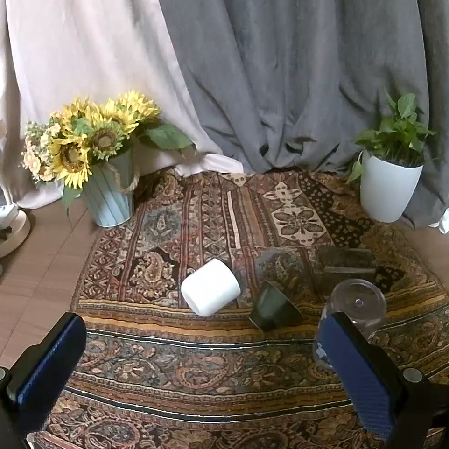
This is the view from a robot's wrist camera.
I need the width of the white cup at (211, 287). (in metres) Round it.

0.07m

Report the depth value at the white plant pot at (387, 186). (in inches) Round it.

19in

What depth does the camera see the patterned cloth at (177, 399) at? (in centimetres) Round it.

31cm

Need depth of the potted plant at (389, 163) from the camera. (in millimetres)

451mm

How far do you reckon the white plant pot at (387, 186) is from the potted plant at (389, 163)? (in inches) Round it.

2in

